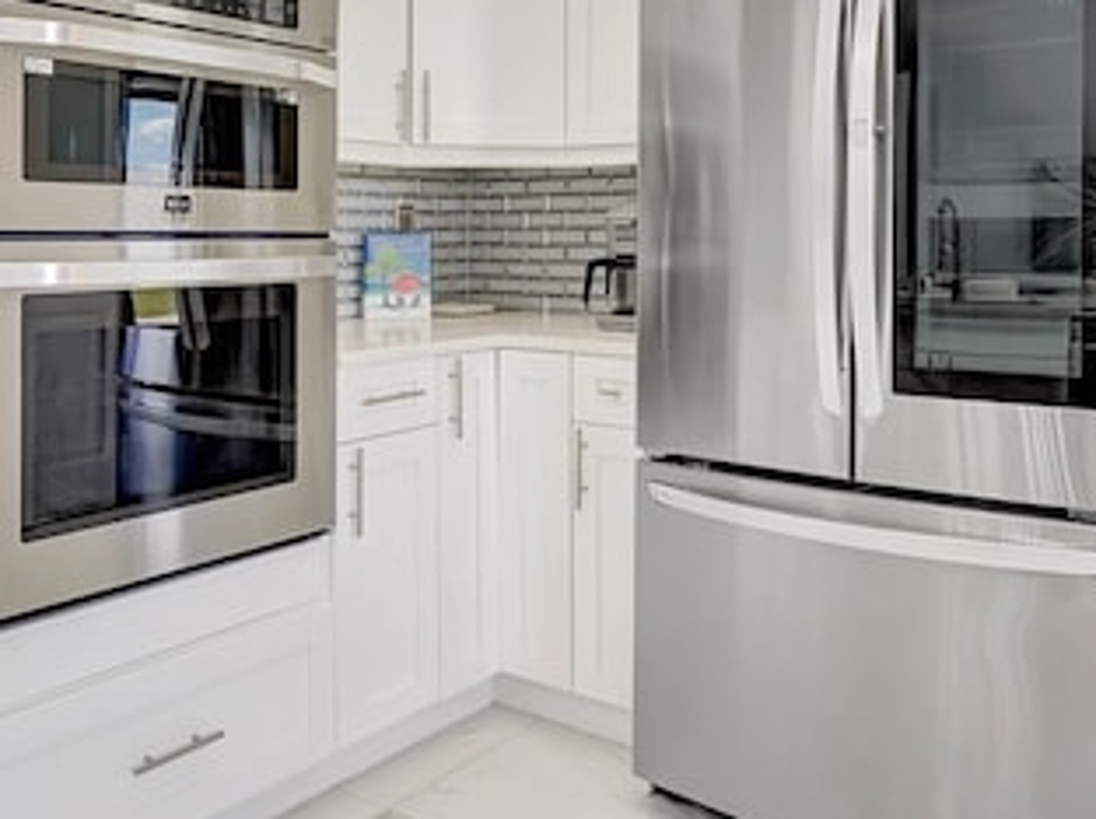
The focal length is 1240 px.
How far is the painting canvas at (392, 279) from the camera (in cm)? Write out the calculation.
Edges: (397, 230), (397, 317)
Actual size ≈ 23.1 cm
Apparent size = 317 - 230 = 87 px
Distance from the camera = focal length · actual size / apparent size = 1240 · 23.1 / 87 = 329.2 cm
